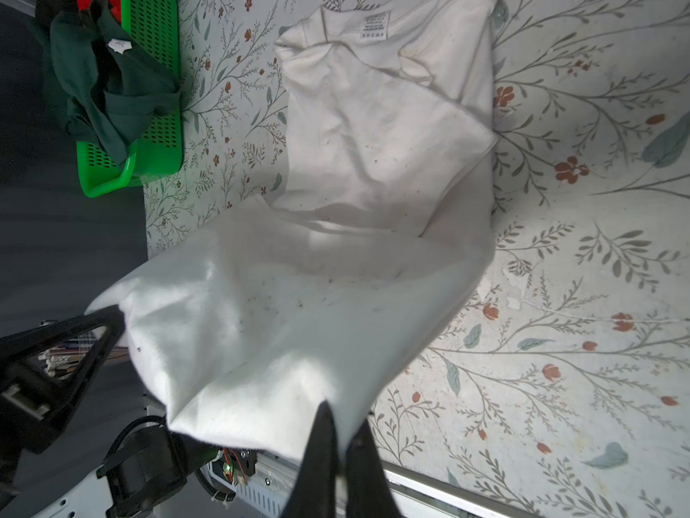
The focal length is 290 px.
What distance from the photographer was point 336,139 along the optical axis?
12.21 inches

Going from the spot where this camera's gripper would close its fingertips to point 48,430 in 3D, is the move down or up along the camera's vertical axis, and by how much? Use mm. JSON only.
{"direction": "down", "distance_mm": 54}

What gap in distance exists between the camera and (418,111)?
0.837ft

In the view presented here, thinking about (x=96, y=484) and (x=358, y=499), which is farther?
(x=96, y=484)

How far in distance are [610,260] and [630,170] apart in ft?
0.19

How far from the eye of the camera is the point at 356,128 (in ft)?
0.97

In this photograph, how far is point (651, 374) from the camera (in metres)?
0.19

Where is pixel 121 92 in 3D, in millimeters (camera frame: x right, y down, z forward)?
(-322, -225, 411)

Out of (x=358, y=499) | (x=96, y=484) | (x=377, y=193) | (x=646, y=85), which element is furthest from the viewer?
(x=96, y=484)

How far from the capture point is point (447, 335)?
266mm

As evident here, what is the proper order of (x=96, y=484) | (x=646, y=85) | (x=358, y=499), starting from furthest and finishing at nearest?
1. (x=96, y=484)
2. (x=646, y=85)
3. (x=358, y=499)

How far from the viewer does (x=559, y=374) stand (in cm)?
22.1

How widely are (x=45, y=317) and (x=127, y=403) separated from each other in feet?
0.79

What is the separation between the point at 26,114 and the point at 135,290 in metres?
0.62

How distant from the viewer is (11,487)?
160 mm

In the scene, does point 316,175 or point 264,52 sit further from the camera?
point 264,52

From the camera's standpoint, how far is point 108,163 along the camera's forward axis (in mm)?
603

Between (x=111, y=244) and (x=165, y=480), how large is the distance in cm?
48.1

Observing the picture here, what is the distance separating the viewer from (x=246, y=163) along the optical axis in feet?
1.39

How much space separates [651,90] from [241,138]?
1.416 feet

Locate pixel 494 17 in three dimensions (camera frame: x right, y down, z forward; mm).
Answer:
(121, -182, 230)

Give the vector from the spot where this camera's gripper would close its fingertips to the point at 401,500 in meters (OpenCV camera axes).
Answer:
(0.059, 0.181, 0.204)

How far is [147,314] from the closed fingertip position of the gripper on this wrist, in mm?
170

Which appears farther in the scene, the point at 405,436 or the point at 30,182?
the point at 30,182

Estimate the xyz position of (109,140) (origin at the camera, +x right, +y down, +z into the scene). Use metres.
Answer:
(-0.341, -0.162, 0.415)

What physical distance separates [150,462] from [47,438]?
25.3cm

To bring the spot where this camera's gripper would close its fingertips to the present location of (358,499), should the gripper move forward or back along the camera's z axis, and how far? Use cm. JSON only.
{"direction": "back", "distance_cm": 3.4}
